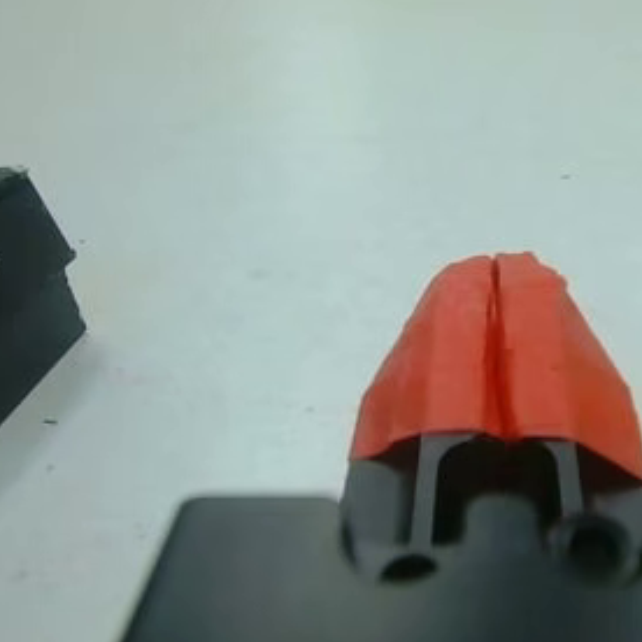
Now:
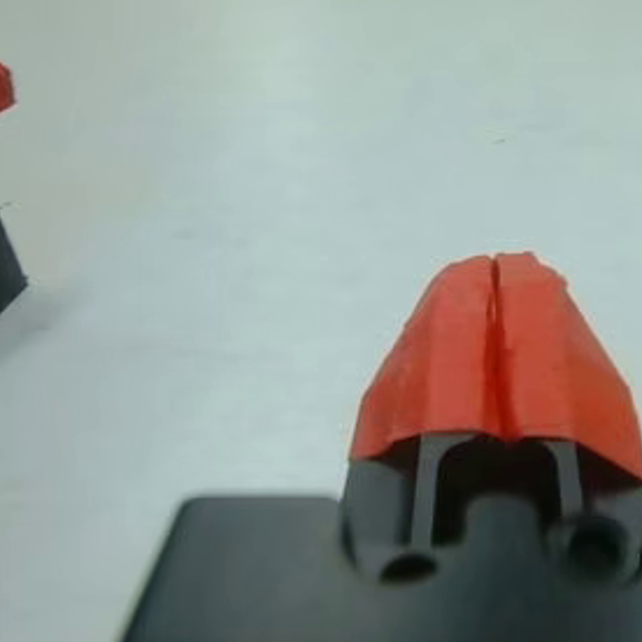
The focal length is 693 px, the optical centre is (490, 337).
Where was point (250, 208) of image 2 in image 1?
[299, 244]
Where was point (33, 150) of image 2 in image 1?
[90, 181]
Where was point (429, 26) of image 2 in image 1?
[475, 54]
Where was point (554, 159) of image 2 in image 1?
[602, 195]
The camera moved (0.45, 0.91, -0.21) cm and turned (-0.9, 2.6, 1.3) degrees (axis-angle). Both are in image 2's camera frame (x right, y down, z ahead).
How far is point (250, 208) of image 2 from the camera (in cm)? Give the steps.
Same point in image 1: (299, 244)
Lens distortion: small
Without the rotation = (299, 244) rotated by (0.9, -2.6, -1.3) degrees = (262, 236)
Disparity in y = 236 - 208 = 28 px
Pixels from centre = 236 - 337 = -101 px
Depth = (focal length · move down - pixels from centre · move ahead) / disparity = (693 · 0.91 - (-101) · (-0.21)) / 28 = (630.63 - 21.21) / 28 = 609.42 / 28 = 21.8 cm
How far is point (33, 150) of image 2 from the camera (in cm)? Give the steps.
Same point in image 1: (90, 181)
Lens distortion: small
Without the rotation = (90, 181) rotated by (0.9, -2.6, -1.3) degrees = (42, 175)
Disparity in y = 175 - 150 = 25 px
Pixels from centre = 175 - 337 = -162 px
Depth = (focal length · move down - pixels from centre · move ahead) / disparity = (693 · 0.91 - (-162) · (-0.21)) / 25 = (630.63 - 34.02) / 25 = 596.61 / 25 = 23.9 cm
